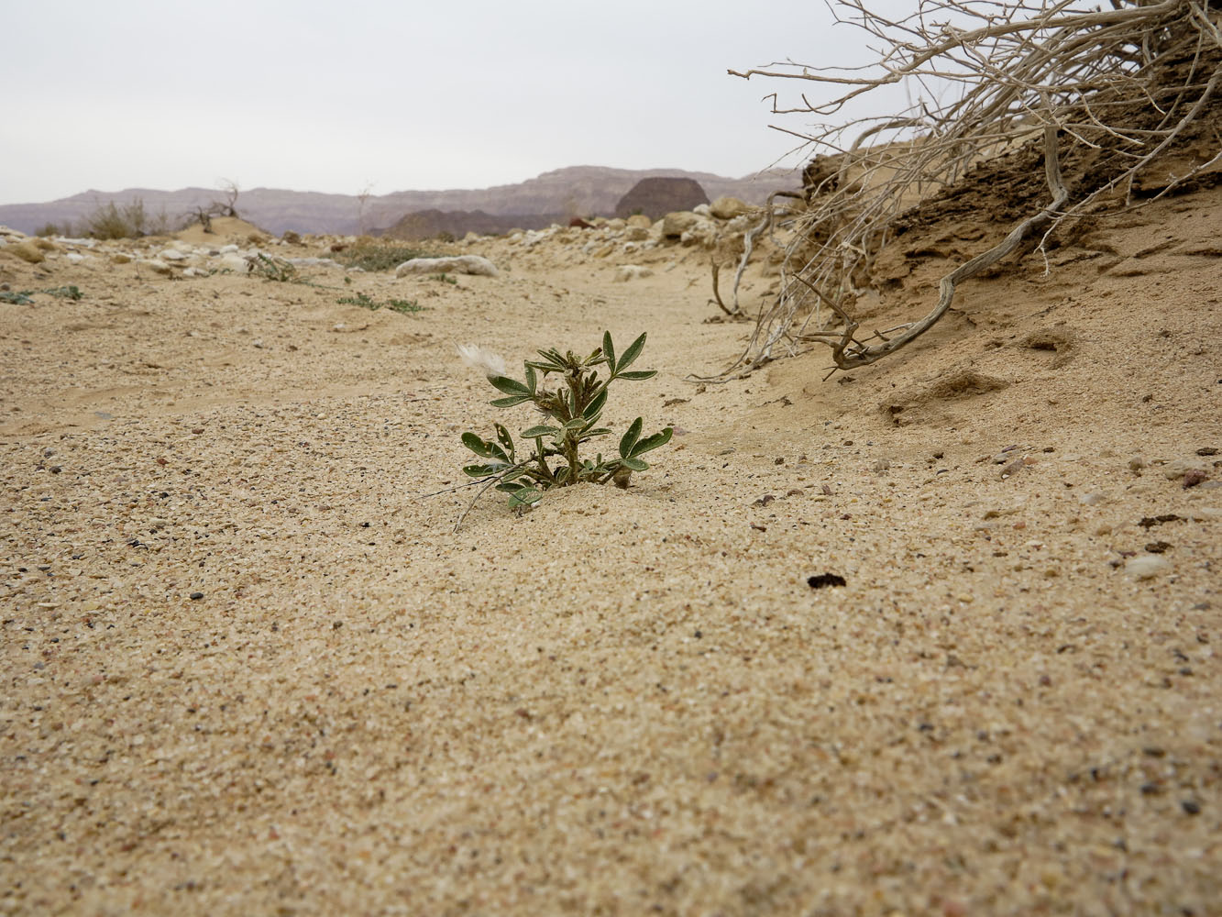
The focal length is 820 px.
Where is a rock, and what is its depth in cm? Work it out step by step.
Location: (448, 266)
Edge pixels: (395, 270), (495, 266)
Size in the image = √((495 − 395)² + (270 − 266)²) = 100 px
Actual size ≈ 33.0 cm
Depth = focal length × actual size / size in the image = 820 × 33.0 / 100 = 270.6 cm
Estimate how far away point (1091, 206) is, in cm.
110.3
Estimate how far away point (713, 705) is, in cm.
60.6
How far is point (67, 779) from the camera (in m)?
0.621
